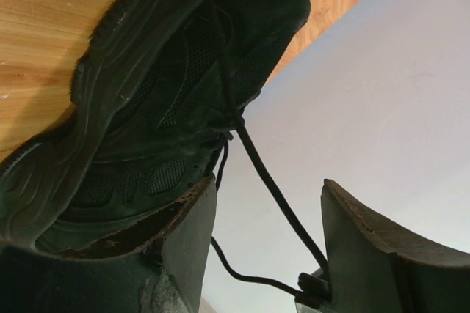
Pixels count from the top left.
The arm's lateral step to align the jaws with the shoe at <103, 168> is 0.098 metres left.
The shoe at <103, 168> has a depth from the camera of 0.188 metres.
